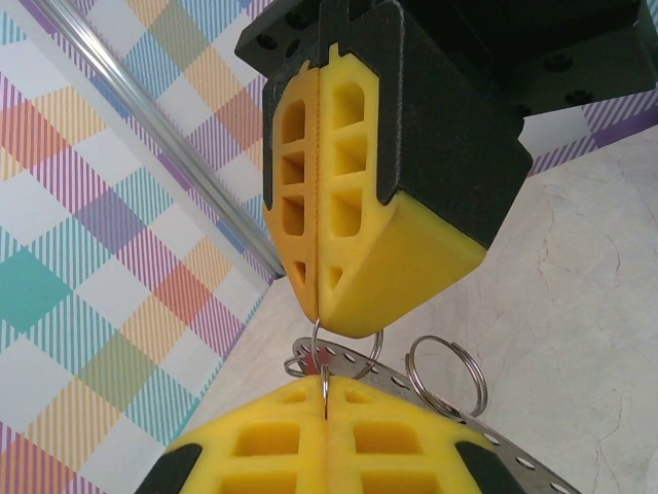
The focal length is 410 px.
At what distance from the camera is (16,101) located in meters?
0.631

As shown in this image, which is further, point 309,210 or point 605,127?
point 605,127

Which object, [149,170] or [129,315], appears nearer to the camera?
[129,315]

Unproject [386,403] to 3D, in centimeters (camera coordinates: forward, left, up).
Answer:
(7.6, -1.2, -2.9)

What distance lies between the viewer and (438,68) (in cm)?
8.0

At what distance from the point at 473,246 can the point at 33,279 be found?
0.653 metres

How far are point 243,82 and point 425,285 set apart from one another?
2.344 feet

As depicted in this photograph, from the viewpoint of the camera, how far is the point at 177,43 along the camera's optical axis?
0.712 meters

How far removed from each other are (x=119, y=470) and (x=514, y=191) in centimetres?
65.9

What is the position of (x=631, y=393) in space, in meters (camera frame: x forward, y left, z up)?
(0.272, -0.210, -0.099)

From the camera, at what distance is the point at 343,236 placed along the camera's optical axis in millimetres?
92

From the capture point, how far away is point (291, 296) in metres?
0.749

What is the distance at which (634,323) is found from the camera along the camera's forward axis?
1.017ft

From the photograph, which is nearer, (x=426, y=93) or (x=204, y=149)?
(x=426, y=93)

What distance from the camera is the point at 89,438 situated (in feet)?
1.807

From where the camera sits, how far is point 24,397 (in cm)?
51.3

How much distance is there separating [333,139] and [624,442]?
0.951ft

